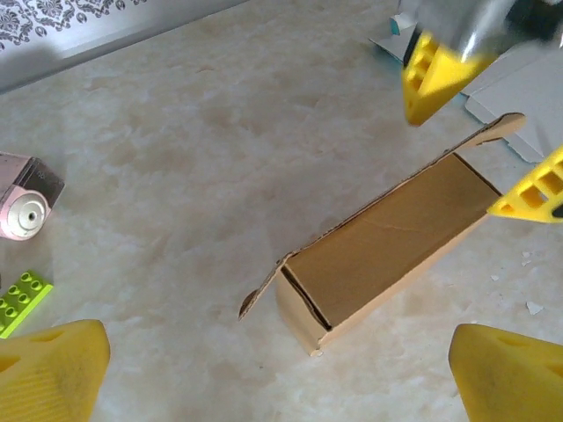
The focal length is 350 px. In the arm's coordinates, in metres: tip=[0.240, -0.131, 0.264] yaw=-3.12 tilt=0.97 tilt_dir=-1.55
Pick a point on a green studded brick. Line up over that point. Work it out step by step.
Green studded brick: pixel (22, 299)
Going straight down, the gripper lands at: (278, 387)
Offset right in the image ≈ -0.259 m
Offset up in the image ≈ 0.078 m
Image right, in the arm's axes = (cos(yaw), sin(yaw)) = (cos(-3.12), sin(-3.12)) = (-1.000, -0.022)
Image up, in the arm's axes = (-sin(yaw), cos(yaw)) = (0.022, -1.000)
Move = offset right * image right + offset up * image up = -0.259 * (-1.000, -0.022) + 0.078 * (0.022, -1.000) = (0.261, -0.072) m
Goal = tip + move = (0.240, -0.131) + (0.261, -0.072) = (0.501, -0.203) m
Distance to move = sqrt(0.261^2 + (-0.072)^2) = 0.271 m
Lined up to begin with (within 0.02 m)? 0.271 >= 0.02, so no
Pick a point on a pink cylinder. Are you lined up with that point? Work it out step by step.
Pink cylinder: pixel (26, 202)
Going straight down, the gripper lands at: (278, 387)
Offset right in the image ≈ -0.268 m
Offset up in the image ≈ 0.172 m
Image right, in the arm's axes = (cos(yaw), sin(yaw)) = (cos(-3.12), sin(-3.12)) = (-1.000, -0.022)
Image up, in the arm's axes = (-sin(yaw), cos(yaw)) = (0.022, -1.000)
Move = offset right * image right + offset up * image up = -0.268 * (-1.000, -0.022) + 0.172 * (0.022, -1.000) = (0.272, -0.166) m
Goal = tip + move = (0.240, -0.131) + (0.272, -0.166) = (0.512, -0.297) m
Distance to move = sqrt(0.272^2 + (-0.166)^2) = 0.319 m
Lined up (within 0.02 m)? 0.319 >= 0.02, so no
